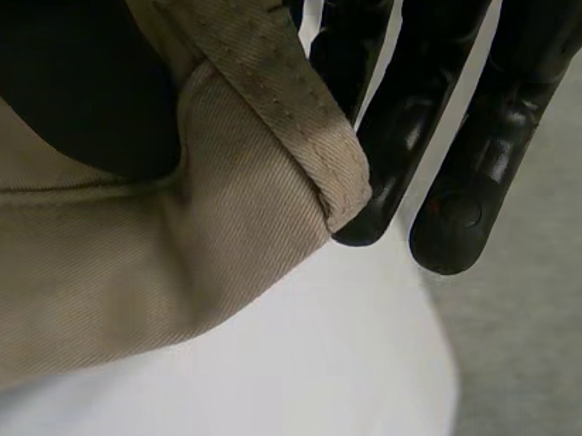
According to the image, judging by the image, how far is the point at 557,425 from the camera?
0.627 m

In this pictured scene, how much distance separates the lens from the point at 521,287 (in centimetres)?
61.4

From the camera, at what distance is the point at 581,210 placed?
581 mm

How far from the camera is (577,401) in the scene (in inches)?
24.14

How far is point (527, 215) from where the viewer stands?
599 millimetres

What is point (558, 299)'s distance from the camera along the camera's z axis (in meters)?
0.602

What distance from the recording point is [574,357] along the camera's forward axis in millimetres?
607

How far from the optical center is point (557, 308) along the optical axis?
0.604 metres
